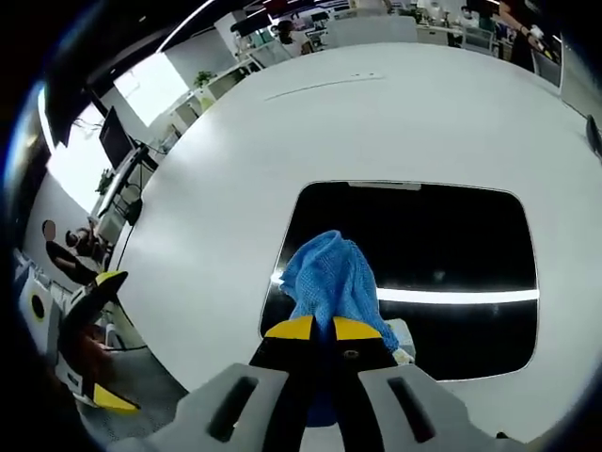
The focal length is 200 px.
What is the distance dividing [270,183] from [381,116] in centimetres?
19.0

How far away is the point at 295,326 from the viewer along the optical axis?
92 millimetres

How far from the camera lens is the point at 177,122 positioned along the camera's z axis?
10.796 feet

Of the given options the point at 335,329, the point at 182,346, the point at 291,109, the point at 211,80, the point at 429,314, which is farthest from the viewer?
the point at 211,80

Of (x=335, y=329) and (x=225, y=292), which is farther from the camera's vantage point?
(x=225, y=292)

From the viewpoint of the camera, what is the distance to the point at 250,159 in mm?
292

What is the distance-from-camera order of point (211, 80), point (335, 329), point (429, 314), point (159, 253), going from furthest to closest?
point (211, 80)
point (159, 253)
point (429, 314)
point (335, 329)

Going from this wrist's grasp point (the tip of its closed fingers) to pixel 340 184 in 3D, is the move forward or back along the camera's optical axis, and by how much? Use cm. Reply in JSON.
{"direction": "forward", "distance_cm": 6.9}

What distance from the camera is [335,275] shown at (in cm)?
11.8

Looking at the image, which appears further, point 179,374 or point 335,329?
point 179,374

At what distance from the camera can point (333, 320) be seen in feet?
0.326

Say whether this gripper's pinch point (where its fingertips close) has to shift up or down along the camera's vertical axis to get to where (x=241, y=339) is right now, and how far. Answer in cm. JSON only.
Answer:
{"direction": "down", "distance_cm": 4.6}

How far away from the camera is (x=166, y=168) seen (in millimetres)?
511

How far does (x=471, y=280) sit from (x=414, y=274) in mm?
49

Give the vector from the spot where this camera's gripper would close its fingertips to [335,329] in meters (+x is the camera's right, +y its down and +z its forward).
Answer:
(0.001, -0.005, -0.037)

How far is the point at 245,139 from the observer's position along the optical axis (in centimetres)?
34.3

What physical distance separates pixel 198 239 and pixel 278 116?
0.280 metres

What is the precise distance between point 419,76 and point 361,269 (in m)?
0.468

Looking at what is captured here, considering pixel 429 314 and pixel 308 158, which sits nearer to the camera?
pixel 429 314

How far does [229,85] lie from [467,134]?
4207mm

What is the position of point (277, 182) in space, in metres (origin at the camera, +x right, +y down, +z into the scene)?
(-0.040, -0.058, 0.238)

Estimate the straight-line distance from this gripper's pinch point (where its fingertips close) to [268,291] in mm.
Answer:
61

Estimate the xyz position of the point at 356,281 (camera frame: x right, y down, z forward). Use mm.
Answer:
(28, 32, 119)

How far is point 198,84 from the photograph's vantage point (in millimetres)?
2783

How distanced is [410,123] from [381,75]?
0.244 metres

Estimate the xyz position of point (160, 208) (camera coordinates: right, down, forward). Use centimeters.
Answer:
(-34.4, -4.7, 35.6)

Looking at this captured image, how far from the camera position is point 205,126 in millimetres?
551
